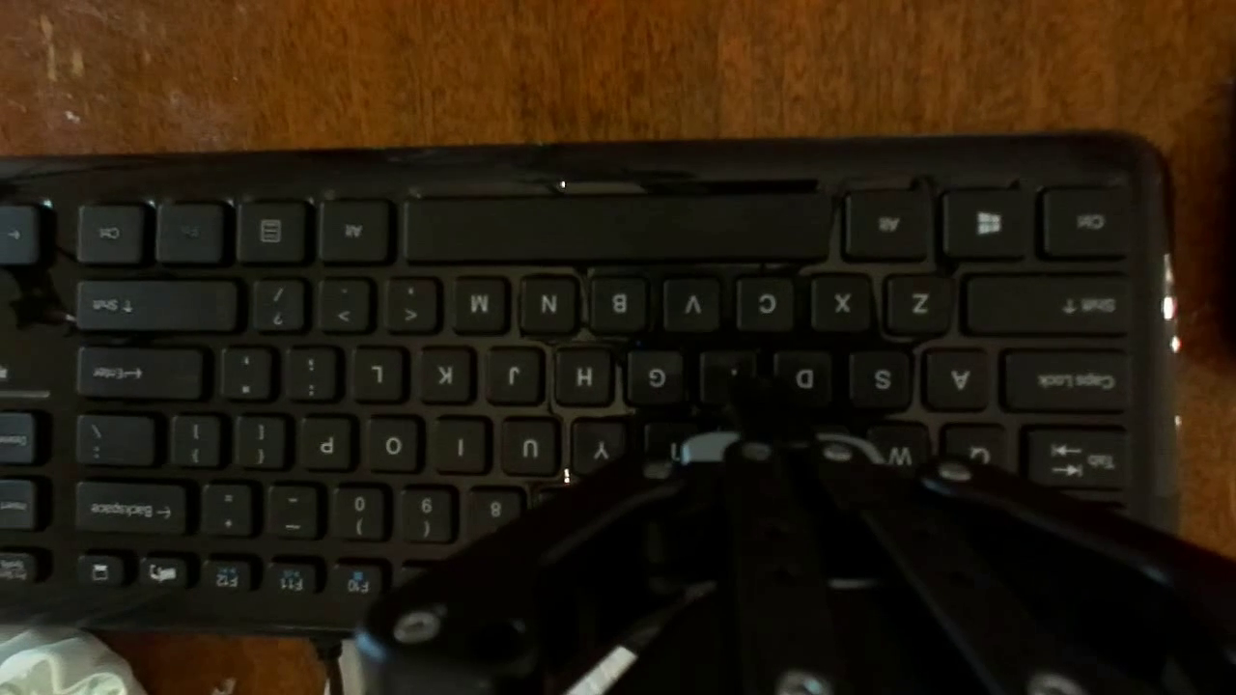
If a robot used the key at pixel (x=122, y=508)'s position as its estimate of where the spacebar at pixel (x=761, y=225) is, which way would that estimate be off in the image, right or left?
left
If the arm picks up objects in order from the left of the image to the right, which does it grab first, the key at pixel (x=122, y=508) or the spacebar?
the key
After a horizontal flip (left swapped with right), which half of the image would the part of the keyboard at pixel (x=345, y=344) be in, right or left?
right
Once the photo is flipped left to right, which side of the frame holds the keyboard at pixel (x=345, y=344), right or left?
right
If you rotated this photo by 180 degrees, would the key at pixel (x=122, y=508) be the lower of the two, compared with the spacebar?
no
